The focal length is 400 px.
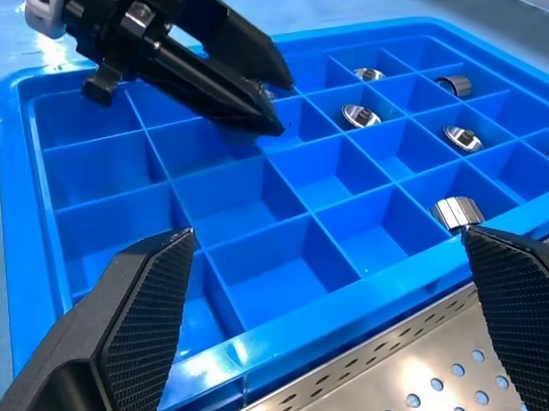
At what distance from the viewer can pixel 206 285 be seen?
19.7cm

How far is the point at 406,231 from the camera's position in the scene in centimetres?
23.2

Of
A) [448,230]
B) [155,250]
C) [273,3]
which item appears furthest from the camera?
[273,3]

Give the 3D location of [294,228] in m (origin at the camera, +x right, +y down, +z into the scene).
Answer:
(0.010, 0.012, 0.207)

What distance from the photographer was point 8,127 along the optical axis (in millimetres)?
206

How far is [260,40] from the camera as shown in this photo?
21.9cm

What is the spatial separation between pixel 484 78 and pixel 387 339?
25.9cm

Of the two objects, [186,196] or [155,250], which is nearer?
[155,250]

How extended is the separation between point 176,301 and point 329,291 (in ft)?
0.442

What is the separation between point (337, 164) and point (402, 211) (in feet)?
0.203

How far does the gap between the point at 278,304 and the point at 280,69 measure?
13.2cm

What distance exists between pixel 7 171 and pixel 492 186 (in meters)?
0.258

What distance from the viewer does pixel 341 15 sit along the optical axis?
0.541 m

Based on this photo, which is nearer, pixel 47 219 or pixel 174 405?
pixel 174 405

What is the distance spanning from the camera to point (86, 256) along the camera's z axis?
0.215 m

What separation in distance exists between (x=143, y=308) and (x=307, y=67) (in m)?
0.298

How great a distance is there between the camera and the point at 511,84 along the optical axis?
308mm

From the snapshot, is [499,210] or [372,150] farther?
[372,150]

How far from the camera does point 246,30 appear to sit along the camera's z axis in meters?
0.216

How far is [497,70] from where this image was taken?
320 mm

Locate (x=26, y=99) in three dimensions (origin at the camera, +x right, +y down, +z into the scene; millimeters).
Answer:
(-148, -64, 238)

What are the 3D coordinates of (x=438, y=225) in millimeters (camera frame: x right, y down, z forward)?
(88, 11, 210)

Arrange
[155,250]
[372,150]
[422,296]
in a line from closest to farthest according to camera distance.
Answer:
1. [155,250]
2. [422,296]
3. [372,150]
